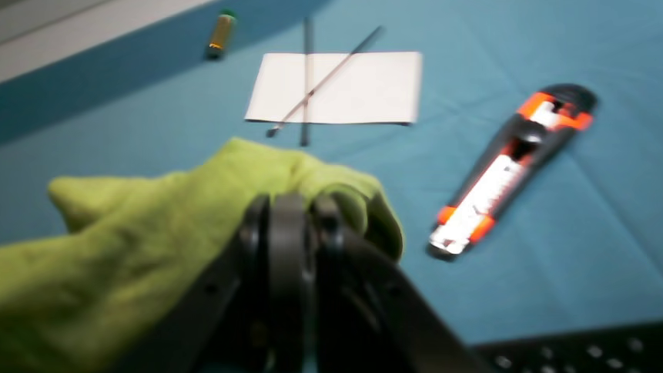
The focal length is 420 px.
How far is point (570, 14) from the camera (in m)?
0.364
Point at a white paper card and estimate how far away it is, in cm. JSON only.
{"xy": [368, 95], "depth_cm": 35.5}
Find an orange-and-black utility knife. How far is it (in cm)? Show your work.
Position in the image: (553, 116)
Opposite edges: (487, 149), (524, 185)
Size in pixels = √((524 − 487)² + (185 − 149)²) = 52 px
True size ≈ 3.6 cm
Depth = focal length × true size ÷ size in pixels = 420 × 3.6 ÷ 52 = 29.1 cm
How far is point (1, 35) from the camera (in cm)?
46.2
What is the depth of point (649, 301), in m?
0.252
